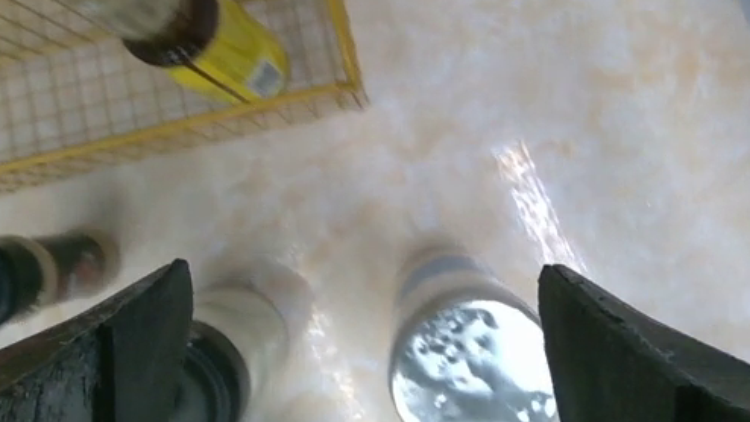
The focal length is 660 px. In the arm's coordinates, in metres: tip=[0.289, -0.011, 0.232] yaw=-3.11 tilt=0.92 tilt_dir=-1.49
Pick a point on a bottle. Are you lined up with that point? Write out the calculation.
Bottle: pixel (185, 29)
Going straight down, the gripper lands at: (393, 239)
Error right in the image ≈ -0.065 m
Error up in the image ≈ 0.075 m
Image right, in the arm's axes = (cos(yaw), sin(yaw)) = (cos(-3.11), sin(-3.11)) = (-1.000, -0.032)
Image up, in the arm's axes = (-sin(yaw), cos(yaw)) = (0.032, -1.000)
Move = error right × image right + error up × image up = -0.065 × (-1.000, -0.032) + 0.075 × (0.032, -1.000) = (0.067, -0.073) m
Goal = tip + move = (0.289, -0.011) + (0.067, -0.073) = (0.356, -0.084) m
Length of the move = √(0.067² + (-0.073)²) = 0.099 m
Lined up (within 0.02 m)? 0.099 ≥ 0.02, so no
